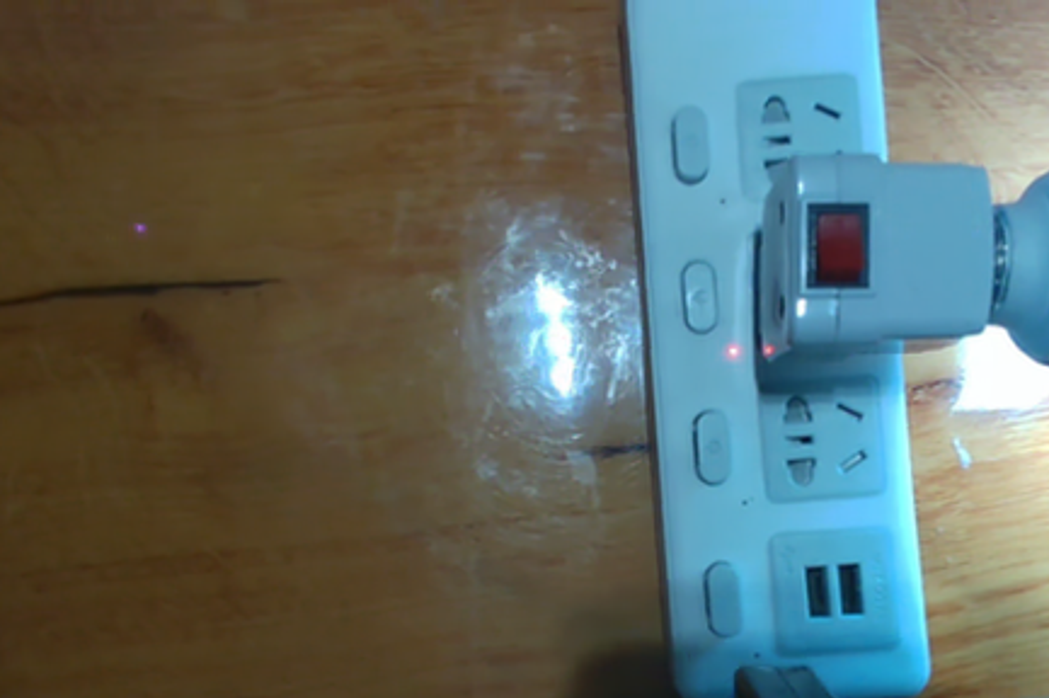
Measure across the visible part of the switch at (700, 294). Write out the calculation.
Physical span ≈ 2.0 cm
Edges: (700, 262), (700, 333)
Span in the image = 333 - 262 = 71 px
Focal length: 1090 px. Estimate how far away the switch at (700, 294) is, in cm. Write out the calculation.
Depth = focal length × physical span / span in the image = 1090 × 2.0 / 71 = 30.7 cm
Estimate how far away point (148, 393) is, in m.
0.34
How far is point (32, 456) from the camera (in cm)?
33.6
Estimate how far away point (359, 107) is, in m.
0.34
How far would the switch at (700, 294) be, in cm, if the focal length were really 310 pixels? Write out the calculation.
Depth = focal length × physical span / span in the image = 310 × 2.0 / 71 = 8.7 cm
